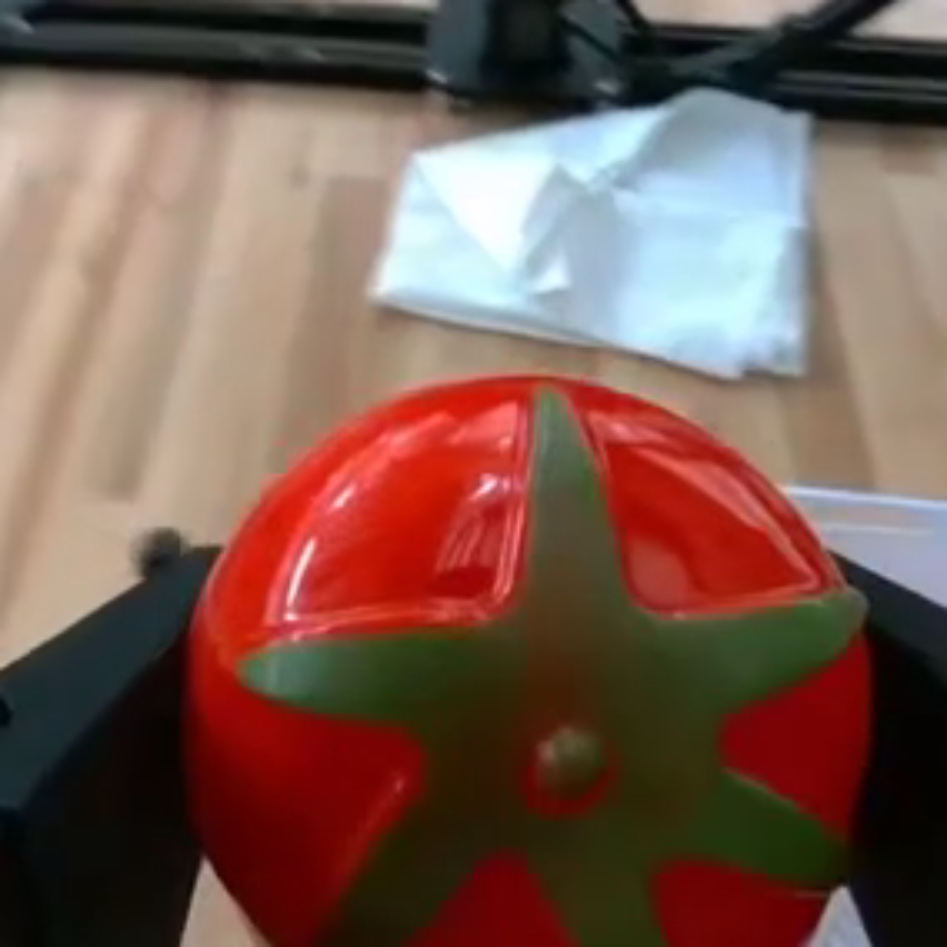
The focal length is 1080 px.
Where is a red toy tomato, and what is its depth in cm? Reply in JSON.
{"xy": [528, 688], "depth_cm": 7.2}
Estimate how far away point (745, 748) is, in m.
0.074
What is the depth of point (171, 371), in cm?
55.8
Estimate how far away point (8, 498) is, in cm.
50.5
